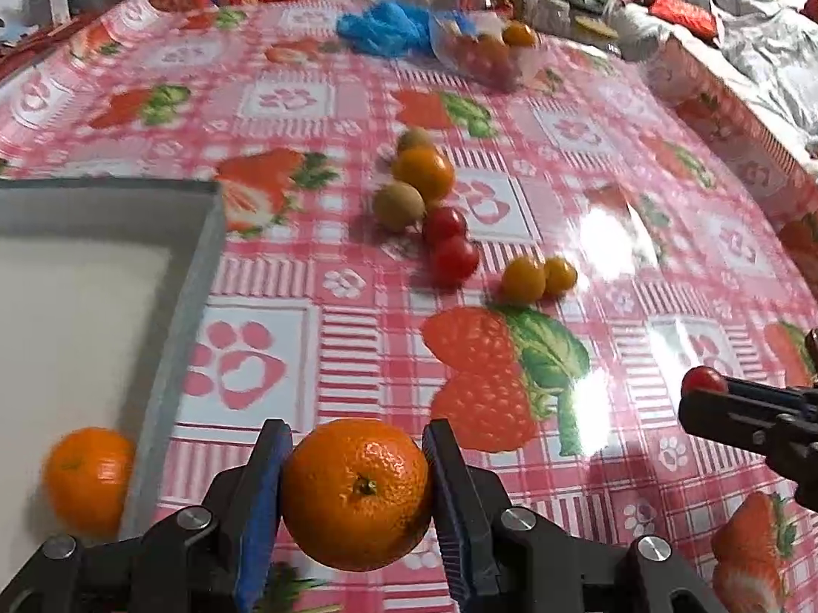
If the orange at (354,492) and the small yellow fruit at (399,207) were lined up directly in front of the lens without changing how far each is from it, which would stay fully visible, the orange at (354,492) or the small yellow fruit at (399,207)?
The orange
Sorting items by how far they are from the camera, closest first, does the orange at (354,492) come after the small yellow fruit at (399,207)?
No
